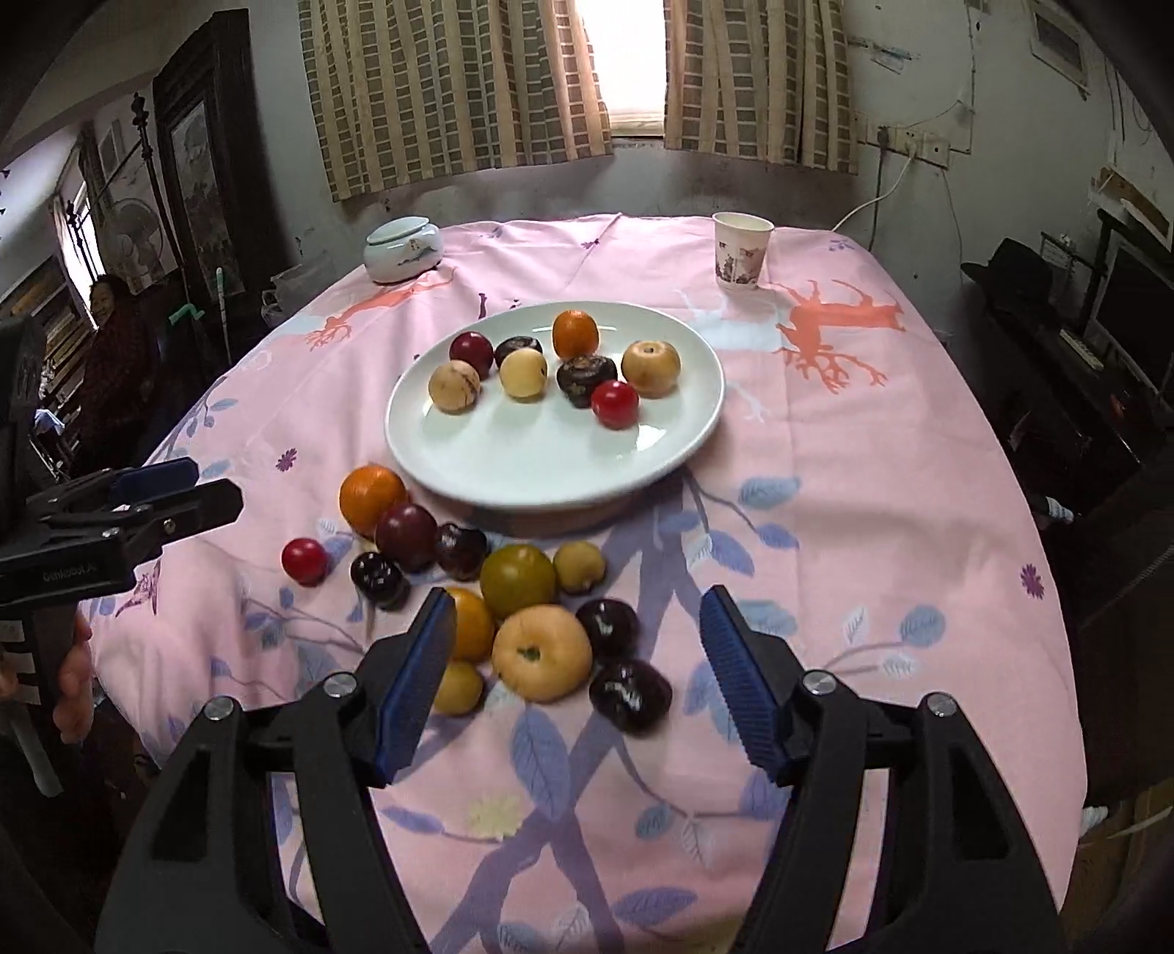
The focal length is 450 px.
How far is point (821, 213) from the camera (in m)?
0.915
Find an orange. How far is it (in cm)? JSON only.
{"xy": [373, 488], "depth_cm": 26.1}
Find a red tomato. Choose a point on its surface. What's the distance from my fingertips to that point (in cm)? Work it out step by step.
Where the fingertips would meet: at (585, 604), depth ≈ 12.9 cm
Red tomato: at (613, 402), depth ≈ 30.7 cm
Forward = object depth − fingertip depth = 30.7 − 12.9 = 17.8 cm
Right of the fingertips ≈ 2.1 cm
Down from the fingertips ≈ -8.9 cm
Straight-line distance = √(forward² + right² + down²) = √(17.8² + 2.1² + (-8.9)²) = 20.0 cm
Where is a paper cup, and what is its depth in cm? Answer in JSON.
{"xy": [739, 236], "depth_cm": 42.3}
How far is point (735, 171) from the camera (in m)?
0.920
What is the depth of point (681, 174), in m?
0.968
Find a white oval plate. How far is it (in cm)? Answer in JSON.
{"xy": [503, 455], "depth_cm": 31.3}
